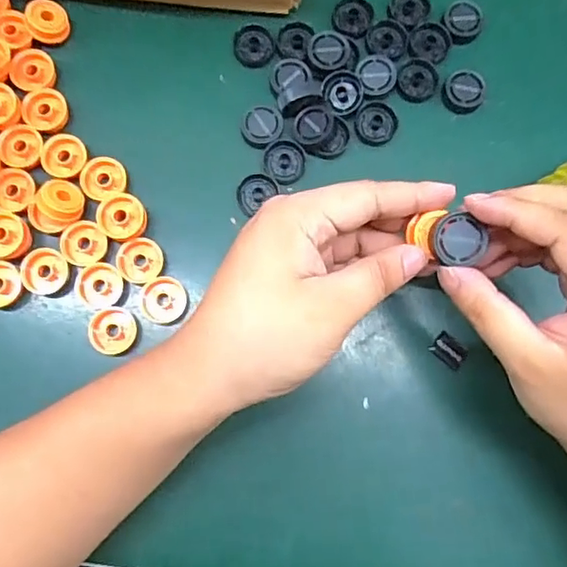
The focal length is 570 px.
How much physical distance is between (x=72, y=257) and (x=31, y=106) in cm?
9.4

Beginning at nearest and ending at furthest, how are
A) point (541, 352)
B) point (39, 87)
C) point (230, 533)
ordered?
1. point (541, 352)
2. point (230, 533)
3. point (39, 87)

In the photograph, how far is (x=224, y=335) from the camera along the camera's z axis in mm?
238

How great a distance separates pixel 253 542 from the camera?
30.3 centimetres

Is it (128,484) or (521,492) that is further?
(521,492)

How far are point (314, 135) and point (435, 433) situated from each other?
0.611 feet

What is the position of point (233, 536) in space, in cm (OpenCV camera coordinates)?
(-2.7, 13.4, 30.2)

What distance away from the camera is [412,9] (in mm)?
356

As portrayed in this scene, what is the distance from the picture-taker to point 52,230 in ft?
1.07

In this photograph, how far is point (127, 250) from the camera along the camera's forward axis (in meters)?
0.32

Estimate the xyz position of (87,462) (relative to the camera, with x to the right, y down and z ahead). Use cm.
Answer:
(-8.3, 7.6, 24.0)

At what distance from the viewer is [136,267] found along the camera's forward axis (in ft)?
1.06

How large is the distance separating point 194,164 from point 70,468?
193 mm

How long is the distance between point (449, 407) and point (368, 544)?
3.48 inches

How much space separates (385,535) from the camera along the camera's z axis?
31.2 cm

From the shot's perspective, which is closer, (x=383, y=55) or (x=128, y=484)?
(x=128, y=484)

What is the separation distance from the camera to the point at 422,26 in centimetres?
35.5

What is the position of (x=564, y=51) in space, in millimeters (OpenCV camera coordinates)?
(183, -151, 370)

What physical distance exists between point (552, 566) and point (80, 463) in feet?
0.84

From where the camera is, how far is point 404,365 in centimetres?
32.9

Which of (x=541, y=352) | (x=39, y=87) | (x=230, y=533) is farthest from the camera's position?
(x=39, y=87)

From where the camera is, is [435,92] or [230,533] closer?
[230,533]

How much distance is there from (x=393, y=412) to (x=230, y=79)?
8.79 inches
